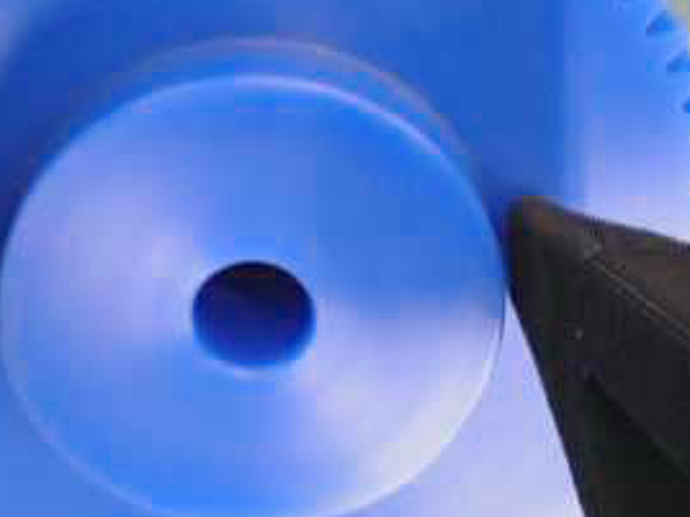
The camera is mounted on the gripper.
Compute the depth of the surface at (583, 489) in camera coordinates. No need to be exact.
~14 centimetres

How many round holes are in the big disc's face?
Just one

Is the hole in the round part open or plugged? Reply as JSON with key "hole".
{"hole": "open"}

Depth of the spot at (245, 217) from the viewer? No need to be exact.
~16 centimetres

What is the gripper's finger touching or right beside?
The dark finger is right at the edge of a round blue part with a hole in it.

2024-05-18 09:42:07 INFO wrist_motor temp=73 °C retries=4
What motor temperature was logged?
The logged wrist motor temperature was 73 °C.

